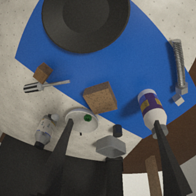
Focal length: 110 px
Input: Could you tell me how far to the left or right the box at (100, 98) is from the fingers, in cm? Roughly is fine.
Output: The TCP must translate sideways to align with the box at (100, 98), by 3 cm left.
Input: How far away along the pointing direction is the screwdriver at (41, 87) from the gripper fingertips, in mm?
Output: The axial distance from the jaws to the screwdriver at (41, 87) is 102 mm.
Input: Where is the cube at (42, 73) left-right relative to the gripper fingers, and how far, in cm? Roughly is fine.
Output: Lining my fingers up with the cube at (42, 73) takes a sideways move of 14 cm left.
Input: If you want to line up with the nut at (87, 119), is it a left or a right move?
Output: The nut at (87, 119) is positioned to the gripper's left.
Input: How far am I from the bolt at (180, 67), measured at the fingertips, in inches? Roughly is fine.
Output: The gap from the gripper tips to the bolt at (180, 67) is around 7 in.
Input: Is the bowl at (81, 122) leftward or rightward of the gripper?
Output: Relative to my fingers, the bowl at (81, 122) is on my left.
